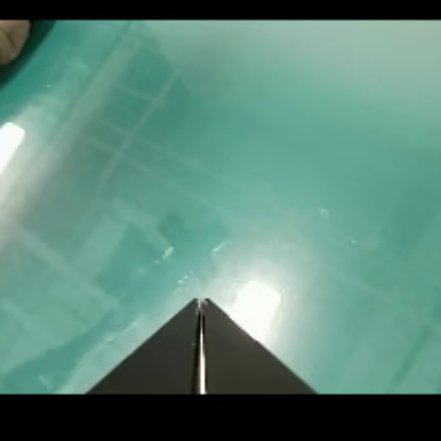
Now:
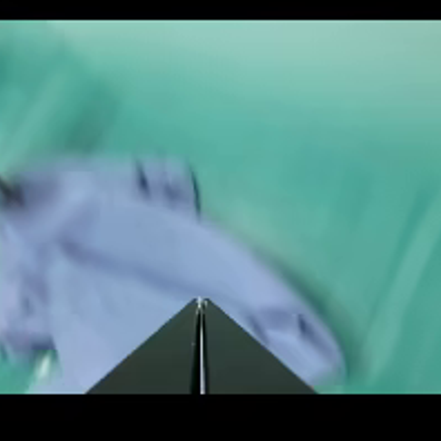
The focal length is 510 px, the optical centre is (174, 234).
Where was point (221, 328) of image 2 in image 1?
on the gripper
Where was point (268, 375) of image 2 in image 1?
on the gripper
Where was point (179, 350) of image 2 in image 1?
on the gripper
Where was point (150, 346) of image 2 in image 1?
on the gripper
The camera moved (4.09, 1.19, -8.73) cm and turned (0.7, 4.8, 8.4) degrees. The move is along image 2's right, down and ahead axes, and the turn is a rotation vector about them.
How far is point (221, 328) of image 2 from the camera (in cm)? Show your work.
Match in image 1: it moves with the camera, so can't triangulate
Depth ≈ 14.0 cm
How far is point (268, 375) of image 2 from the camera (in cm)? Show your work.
Match in image 1: it moves with the camera, so can't triangulate
Depth ≈ 11.0 cm
